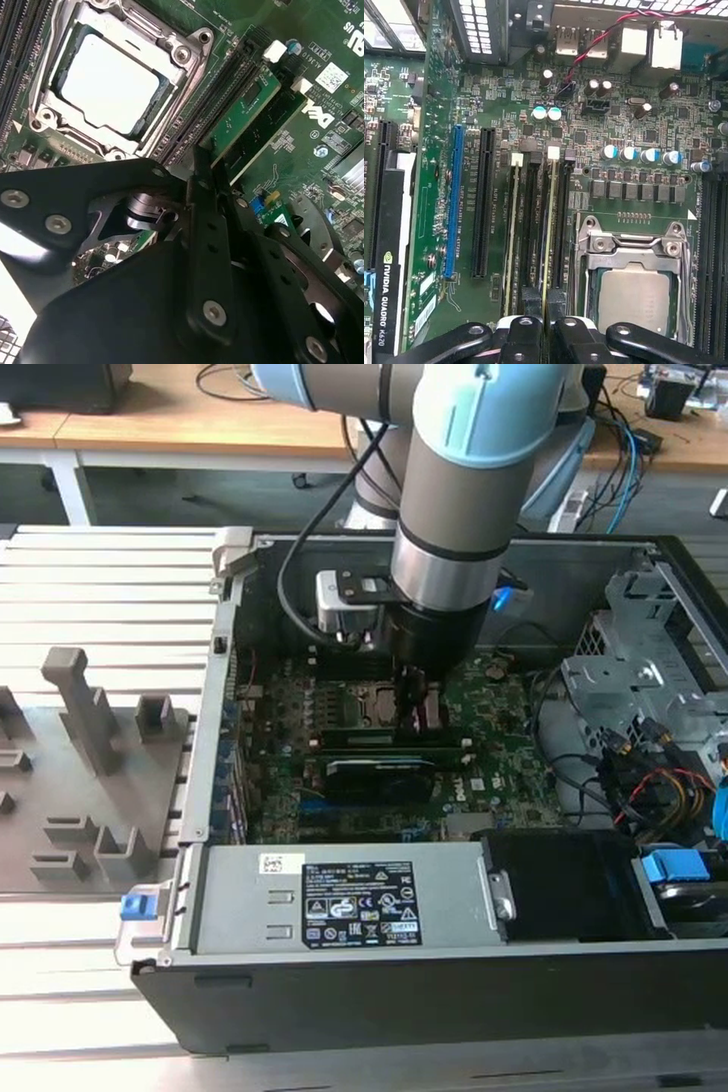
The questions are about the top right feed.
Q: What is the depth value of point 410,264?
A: 112 mm
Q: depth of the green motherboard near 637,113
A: 195 mm
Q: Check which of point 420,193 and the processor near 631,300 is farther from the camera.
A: the processor near 631,300
